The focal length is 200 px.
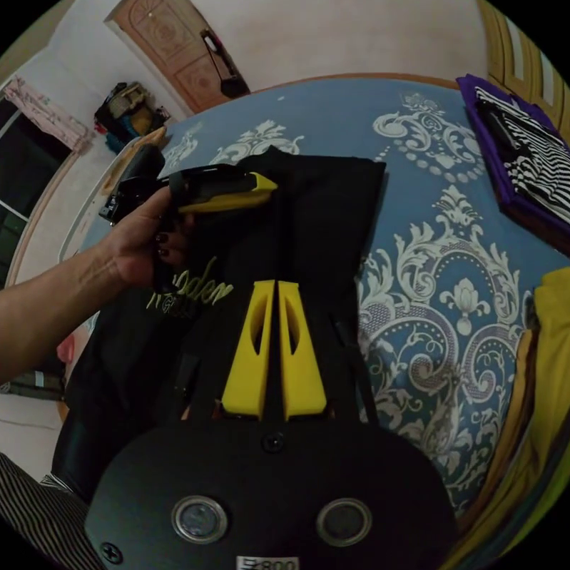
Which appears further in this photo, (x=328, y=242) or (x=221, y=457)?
(x=328, y=242)

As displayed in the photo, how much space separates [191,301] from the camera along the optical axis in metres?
0.304

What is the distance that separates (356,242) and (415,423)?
0.222 meters

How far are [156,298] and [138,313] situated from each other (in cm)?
6.6

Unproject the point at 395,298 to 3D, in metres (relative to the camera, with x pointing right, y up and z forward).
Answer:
(0.127, -0.015, 0.211)

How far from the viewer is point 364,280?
230 millimetres

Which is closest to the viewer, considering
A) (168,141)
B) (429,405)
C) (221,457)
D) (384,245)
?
(221,457)

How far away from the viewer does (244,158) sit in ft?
1.298

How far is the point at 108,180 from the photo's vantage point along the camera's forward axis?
76.9 centimetres

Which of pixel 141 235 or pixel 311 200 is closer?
pixel 141 235

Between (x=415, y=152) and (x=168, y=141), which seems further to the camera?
(x=168, y=141)

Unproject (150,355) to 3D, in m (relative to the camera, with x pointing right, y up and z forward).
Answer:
(-0.238, -0.125, 0.294)

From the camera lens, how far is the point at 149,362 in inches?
11.44

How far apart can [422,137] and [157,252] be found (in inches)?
19.56

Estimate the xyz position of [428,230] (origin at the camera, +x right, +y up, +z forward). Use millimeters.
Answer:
(189, 71, 221)

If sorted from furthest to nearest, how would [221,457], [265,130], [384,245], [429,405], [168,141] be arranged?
[168,141]
[265,130]
[384,245]
[429,405]
[221,457]

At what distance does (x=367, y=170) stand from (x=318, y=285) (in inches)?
8.05

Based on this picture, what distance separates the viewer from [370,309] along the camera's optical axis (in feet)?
0.711

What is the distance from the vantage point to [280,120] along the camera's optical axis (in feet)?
1.430

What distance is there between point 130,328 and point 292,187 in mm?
423

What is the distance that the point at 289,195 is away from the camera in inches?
12.09

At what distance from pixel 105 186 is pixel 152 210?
42.68 inches

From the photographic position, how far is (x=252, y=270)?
282 millimetres
